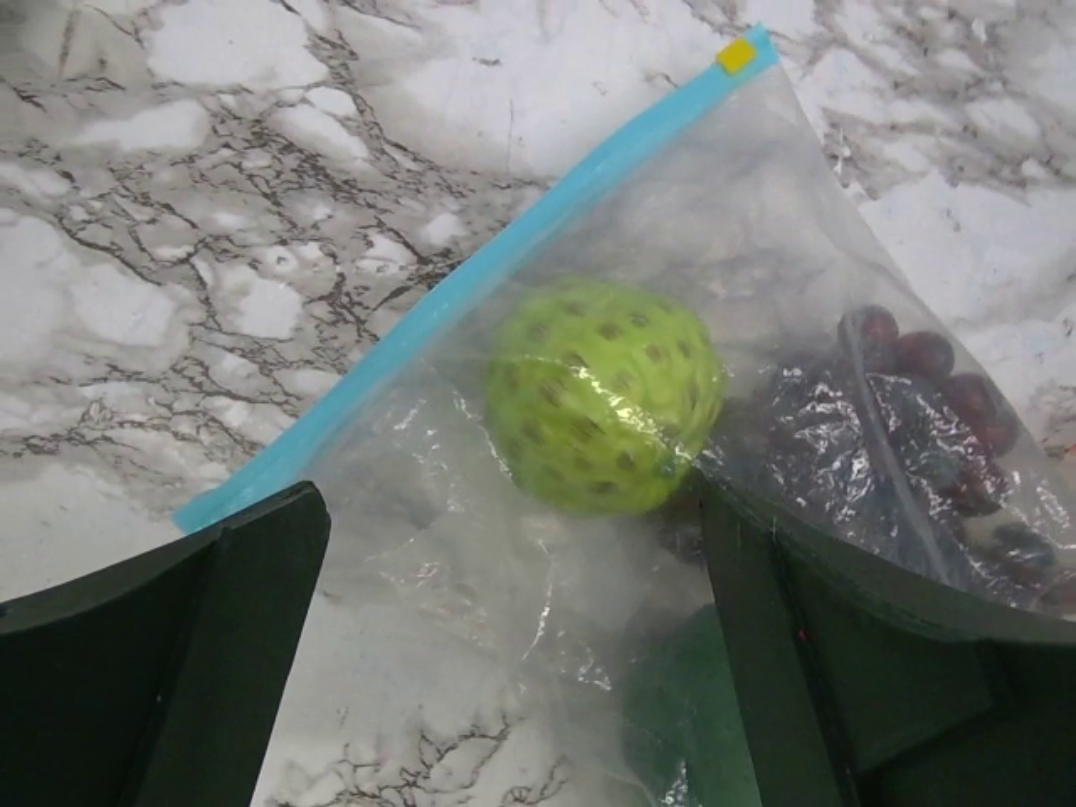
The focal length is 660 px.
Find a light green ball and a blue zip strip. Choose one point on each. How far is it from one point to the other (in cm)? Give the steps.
Light green ball: at (607, 374), depth ≈ 17.3 cm
Blue zip strip: at (281, 463), depth ≈ 18.5 cm
Gap in the image plane ≈ 9.4 cm
Depth gap = 18.5 - 17.3 = 1.2 cm
Straight-line distance = √(gap in the image plane² + depth gap²) = √(9.4² + 1.2²) = 9.5 cm
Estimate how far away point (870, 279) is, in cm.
28.7
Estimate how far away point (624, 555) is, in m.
0.25
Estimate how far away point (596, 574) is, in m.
0.24
